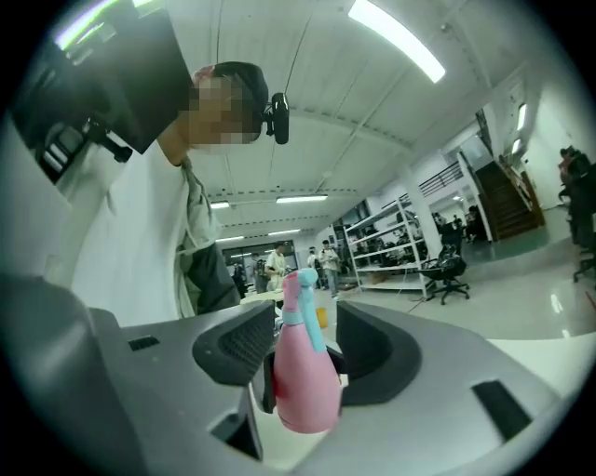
* **the surface at (x=396, y=173) distance to camera:** 284 cm
* **the surface at (x=298, y=156) depth (from camera):** 220 cm
* **camera range to the surface at (x=368, y=163):** 263 cm
* **the surface at (x=305, y=250) depth from viewpoint:** 531 cm
* **proximity winner the surface at (x=376, y=244) vs the surface at (x=362, y=154):** the surface at (x=362, y=154)
* **measured distance the surface at (x=362, y=154) to the surface at (x=298, y=156):** 124 cm
